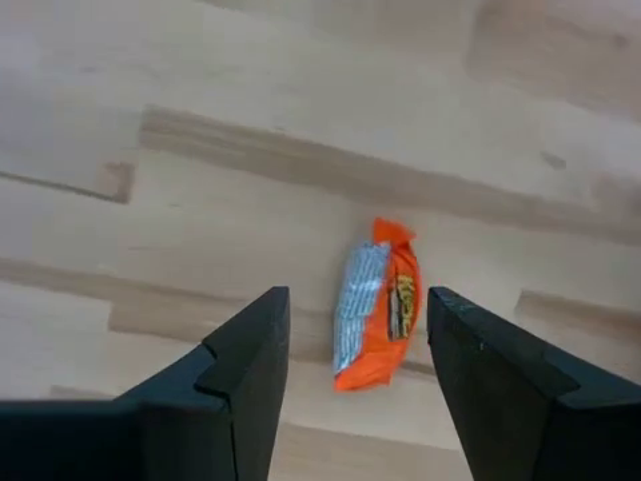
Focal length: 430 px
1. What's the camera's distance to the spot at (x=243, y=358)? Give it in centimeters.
The spot at (x=243, y=358) sits 7.0 cm from the camera.
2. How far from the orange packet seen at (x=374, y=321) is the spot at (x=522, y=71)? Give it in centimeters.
The actual distance between the spot at (x=522, y=71) and the orange packet seen at (x=374, y=321) is close to 12.8 cm.
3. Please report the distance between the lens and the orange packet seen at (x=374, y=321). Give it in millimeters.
The orange packet seen at (x=374, y=321) is at a depth of 186 mm.
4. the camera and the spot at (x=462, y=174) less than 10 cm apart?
no
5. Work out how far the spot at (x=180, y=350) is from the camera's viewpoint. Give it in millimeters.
The spot at (x=180, y=350) lies at roughly 199 mm from the camera.
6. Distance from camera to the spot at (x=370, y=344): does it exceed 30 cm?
no
